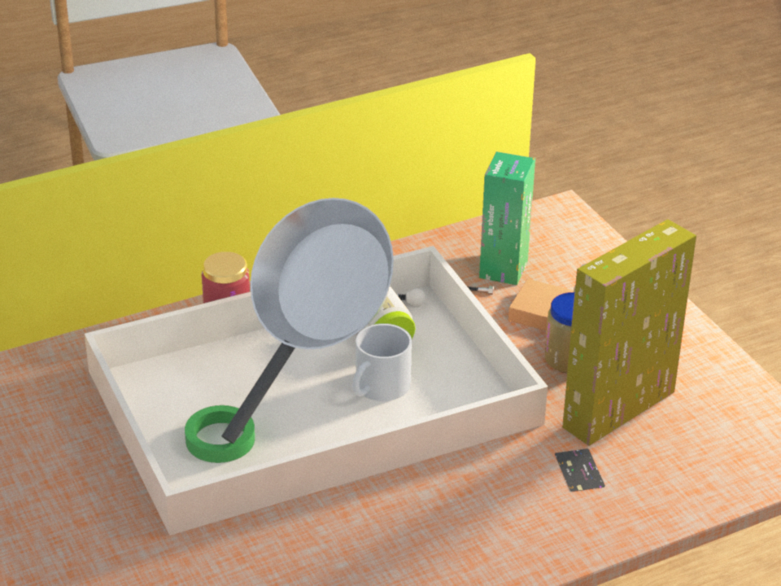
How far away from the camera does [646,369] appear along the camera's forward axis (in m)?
2.659

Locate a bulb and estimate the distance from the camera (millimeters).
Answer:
(413, 297), 2901 millimeters

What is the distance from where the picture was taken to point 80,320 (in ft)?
10.079

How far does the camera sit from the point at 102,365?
267.0 centimetres

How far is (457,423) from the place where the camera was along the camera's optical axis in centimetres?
260.6

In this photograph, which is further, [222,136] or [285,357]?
[222,136]

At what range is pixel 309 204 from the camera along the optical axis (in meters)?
2.692

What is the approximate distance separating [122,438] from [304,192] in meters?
0.688

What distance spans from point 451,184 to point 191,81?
1.052 metres

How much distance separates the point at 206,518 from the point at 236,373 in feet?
1.101

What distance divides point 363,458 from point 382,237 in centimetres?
33.5

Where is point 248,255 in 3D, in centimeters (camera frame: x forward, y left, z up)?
(316.8, 25.5, 6.8)

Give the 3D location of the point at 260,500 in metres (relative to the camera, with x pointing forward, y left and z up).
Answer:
(2.524, 0.186, -0.298)

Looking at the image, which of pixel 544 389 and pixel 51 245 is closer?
pixel 544 389

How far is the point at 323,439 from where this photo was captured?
8.691 ft

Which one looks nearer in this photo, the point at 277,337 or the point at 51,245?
the point at 277,337

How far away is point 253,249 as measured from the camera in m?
3.166

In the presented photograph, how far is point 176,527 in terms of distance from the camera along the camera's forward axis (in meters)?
2.484
